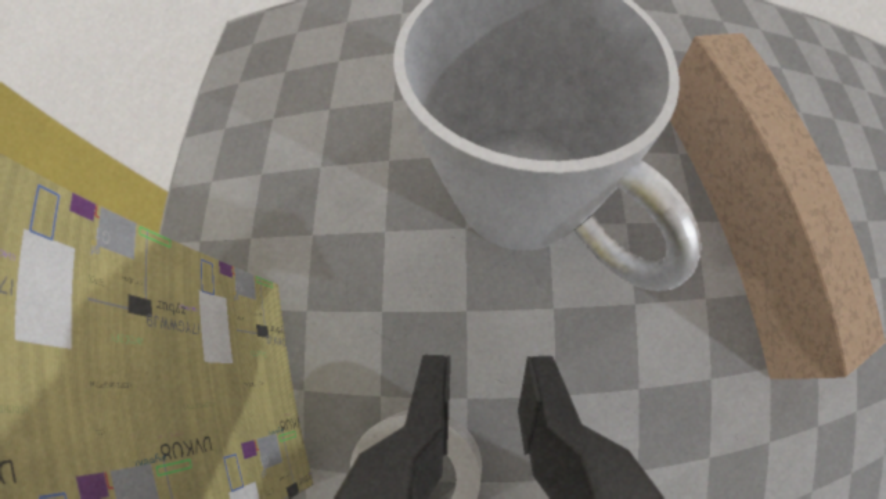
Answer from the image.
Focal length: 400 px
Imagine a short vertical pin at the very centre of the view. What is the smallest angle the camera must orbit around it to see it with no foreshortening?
Around 73°.
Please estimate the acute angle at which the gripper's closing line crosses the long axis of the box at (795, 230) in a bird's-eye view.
Around 73°.
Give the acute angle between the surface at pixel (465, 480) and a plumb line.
Around 90°.
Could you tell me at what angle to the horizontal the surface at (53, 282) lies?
Around 90°.
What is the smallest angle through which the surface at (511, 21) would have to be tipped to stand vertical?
Around 3°.
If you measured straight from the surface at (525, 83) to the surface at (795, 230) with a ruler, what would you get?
Around 12.3 centimetres.
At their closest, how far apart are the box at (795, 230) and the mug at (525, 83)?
Around 5.2 centimetres.
